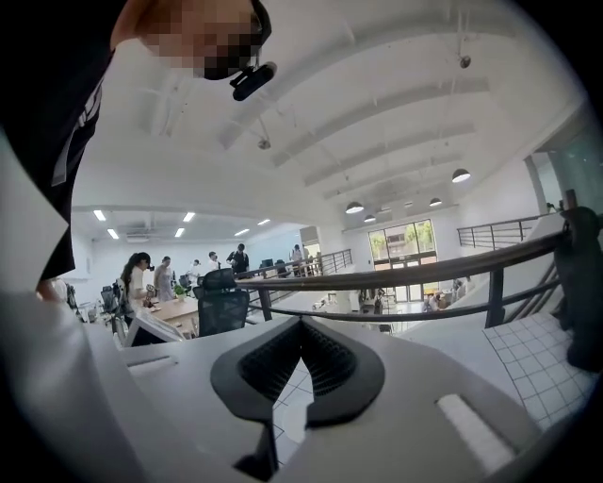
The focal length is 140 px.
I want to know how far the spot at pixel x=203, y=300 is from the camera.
1.01 m.
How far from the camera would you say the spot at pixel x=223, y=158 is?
2.44 m.
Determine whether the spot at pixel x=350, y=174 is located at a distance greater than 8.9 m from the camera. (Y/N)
N.
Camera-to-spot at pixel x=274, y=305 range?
2.95 m.
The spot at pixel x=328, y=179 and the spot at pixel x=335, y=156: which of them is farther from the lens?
The spot at pixel x=328, y=179.
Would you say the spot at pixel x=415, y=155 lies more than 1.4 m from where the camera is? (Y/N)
Y.
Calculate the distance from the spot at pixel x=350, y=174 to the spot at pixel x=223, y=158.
3.70 m.
